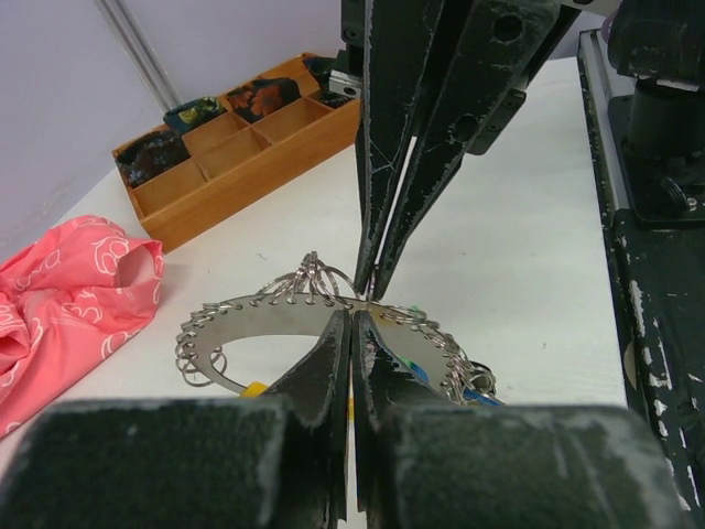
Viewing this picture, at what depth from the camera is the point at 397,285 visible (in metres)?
0.356

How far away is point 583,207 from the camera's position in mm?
364

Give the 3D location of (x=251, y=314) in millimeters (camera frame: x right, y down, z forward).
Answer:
(-46, 22, 183)

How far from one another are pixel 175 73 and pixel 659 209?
80.9 centimetres

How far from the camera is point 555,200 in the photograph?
379 mm

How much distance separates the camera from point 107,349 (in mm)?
384

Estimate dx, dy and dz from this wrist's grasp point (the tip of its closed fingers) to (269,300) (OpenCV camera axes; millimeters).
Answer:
(-35, -4, 28)

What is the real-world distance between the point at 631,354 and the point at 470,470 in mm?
290

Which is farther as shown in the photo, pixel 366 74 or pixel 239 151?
pixel 239 151

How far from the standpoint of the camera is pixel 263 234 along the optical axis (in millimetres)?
459

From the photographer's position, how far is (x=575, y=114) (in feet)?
1.523

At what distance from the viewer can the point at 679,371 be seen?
0.814 feet

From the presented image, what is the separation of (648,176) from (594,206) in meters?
0.048

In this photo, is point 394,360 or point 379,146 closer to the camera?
point 394,360

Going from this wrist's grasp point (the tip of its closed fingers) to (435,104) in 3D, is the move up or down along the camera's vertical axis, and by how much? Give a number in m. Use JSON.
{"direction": "up", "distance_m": 0.069}

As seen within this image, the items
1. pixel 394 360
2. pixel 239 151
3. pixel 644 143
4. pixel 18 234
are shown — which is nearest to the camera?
pixel 394 360

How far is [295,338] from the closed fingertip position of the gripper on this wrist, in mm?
207

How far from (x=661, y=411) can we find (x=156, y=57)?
89.8cm

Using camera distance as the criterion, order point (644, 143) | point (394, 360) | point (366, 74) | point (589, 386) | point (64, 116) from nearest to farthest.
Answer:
point (394, 360) → point (366, 74) → point (589, 386) → point (644, 143) → point (64, 116)

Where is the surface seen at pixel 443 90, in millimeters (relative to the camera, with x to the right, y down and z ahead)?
(25, -52, 128)

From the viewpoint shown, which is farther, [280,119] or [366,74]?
[280,119]

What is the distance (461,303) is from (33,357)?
1.194 ft

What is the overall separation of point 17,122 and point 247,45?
0.361 meters

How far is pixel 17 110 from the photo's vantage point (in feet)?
1.944

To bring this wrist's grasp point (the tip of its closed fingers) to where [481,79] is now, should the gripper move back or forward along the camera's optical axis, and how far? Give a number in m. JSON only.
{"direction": "back", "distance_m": 0.026}

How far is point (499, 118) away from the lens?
167 millimetres

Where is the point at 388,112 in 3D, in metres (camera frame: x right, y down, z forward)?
(0.009, -0.048, 0.137)
